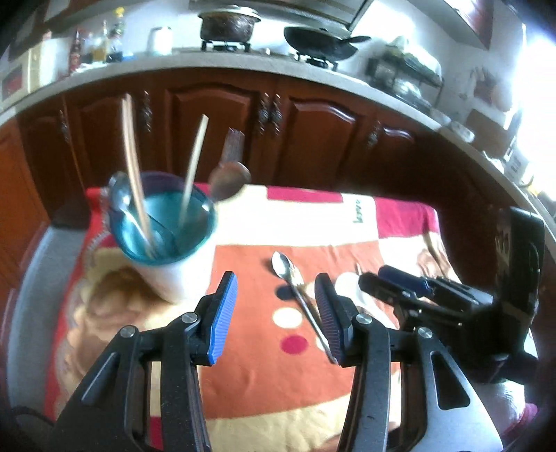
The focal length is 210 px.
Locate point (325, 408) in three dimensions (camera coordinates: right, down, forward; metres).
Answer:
(0.064, 0.227, 0.192)

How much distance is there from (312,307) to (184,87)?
0.688 metres

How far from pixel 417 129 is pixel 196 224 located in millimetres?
983

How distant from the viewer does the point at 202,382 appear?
0.195 m

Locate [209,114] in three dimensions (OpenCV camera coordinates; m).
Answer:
(-0.213, -0.369, 0.610)

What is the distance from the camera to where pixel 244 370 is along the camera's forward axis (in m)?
0.219

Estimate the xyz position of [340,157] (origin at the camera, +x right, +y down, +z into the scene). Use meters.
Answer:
(0.267, -0.283, 0.806)

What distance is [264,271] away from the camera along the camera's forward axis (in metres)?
0.333

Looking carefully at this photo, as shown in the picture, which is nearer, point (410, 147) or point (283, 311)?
point (283, 311)

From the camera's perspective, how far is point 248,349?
24.0cm

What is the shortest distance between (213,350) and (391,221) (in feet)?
1.586

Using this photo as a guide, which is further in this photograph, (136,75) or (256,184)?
(256,184)

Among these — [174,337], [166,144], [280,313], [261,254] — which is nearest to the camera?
[174,337]

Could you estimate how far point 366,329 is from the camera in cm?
7.0

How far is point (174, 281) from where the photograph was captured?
0.686ft

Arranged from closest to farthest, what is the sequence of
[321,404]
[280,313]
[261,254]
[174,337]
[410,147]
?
[174,337] < [321,404] < [280,313] < [261,254] < [410,147]

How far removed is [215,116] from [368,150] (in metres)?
0.610

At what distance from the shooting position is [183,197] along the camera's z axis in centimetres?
24.8

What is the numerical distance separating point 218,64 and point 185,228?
0.538 meters

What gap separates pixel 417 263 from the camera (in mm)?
408

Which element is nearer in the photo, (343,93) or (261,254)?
(261,254)

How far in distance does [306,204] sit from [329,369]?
11.40 inches

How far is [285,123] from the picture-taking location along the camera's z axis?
67.7cm
